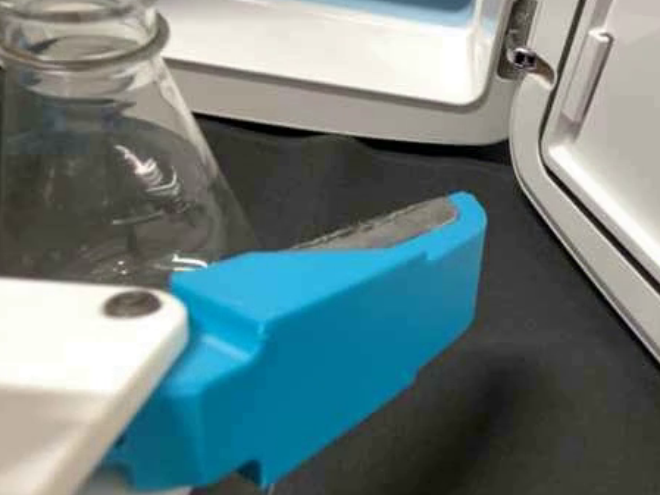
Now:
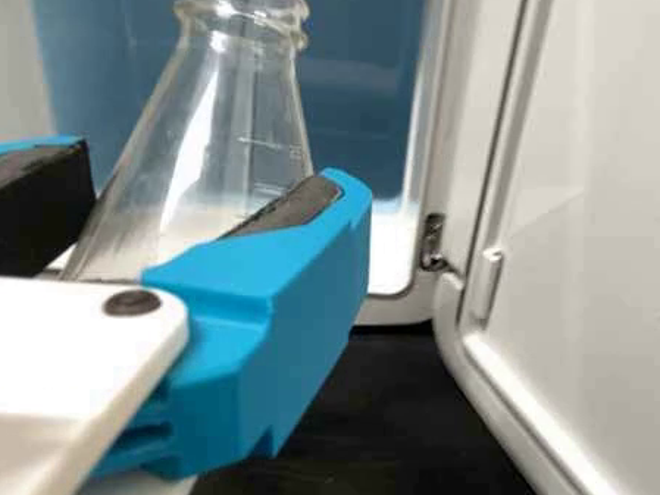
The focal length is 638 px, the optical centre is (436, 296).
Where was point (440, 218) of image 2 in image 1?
[530, 4]
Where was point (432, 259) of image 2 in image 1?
[518, 54]
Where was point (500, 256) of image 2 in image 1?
[608, 38]
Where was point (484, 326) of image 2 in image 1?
[576, 134]
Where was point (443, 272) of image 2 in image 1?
[528, 72]
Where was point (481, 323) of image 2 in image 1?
[573, 130]
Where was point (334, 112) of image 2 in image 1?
out of view
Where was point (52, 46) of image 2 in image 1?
out of view
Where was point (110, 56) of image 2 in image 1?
out of view
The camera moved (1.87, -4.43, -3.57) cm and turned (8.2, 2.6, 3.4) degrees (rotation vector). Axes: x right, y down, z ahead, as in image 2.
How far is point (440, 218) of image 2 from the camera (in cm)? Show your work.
Same point in image 1: (530, 4)
Lens distortion: small
Without the rotation = (530, 4) rotated by (-8.2, -2.6, -3.4) degrees = (483, 106)
Parallax in y = 106 − 218 = -112 px
Pixels from centre = 106 − 296 = -190 px
Depth = (focal length × move down − pixels from centre × move ahead) ÷ parallax = (638 × (-4.43) − (-190) × (-3.57)) ÷ (-112) = (-2826.34 − 678.3) ÷ (-112) = -3504.64 ÷ (-112) = 31.3 cm
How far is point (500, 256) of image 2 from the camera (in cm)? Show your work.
Same point in image 1: (608, 38)
Lens distortion: small
Without the rotation = (608, 38) rotated by (-8.2, -2.6, -3.4) degrees = (558, 133)
Parallax in y = 133 − 256 = -123 px
Pixels from centre = 133 − 296 = -163 px
Depth = (focal length × move down − pixels from centre × move ahead) ÷ parallax = (638 × (-4.43) − (-163) × (-3.57)) ÷ (-123) = (-2826.34 − 581.91) ÷ (-123) = -3408.25 ÷ (-123) = 27.7 cm
